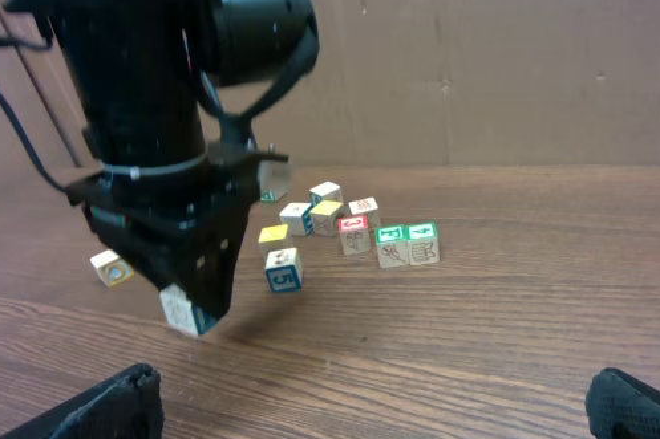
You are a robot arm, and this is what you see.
If the yellow-rimmed cube located at (x=275, y=240) started tipping sideways toward the green-faced cube located at (x=422, y=238), which side of the yellow-rimmed cube located at (x=275, y=240), left or right as the camera sees it, would need a brace? -> right
If paper is unrolled rightward across the image from beyond both, which of the green-faced cube located at (x=422, y=238) or the yellow-rimmed cube located at (x=275, y=240) vanishes under it second? -> the green-faced cube
